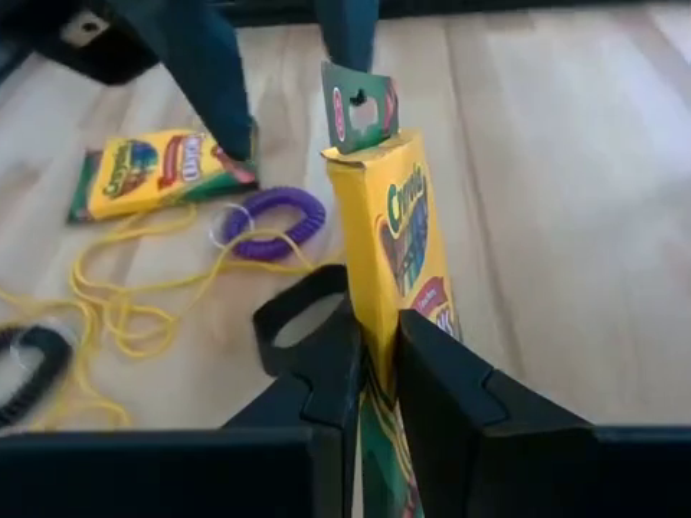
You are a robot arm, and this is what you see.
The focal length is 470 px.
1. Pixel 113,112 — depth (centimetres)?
It's about 34.4 centimetres away.
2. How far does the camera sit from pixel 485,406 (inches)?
About 2.5 inches from the camera.
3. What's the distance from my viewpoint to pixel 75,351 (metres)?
That's 0.214 metres.
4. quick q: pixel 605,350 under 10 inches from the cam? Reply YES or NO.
YES.
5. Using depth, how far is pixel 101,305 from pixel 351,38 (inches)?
About 6.9 inches apart.
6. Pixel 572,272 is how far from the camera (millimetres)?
Looks like 220 millimetres.
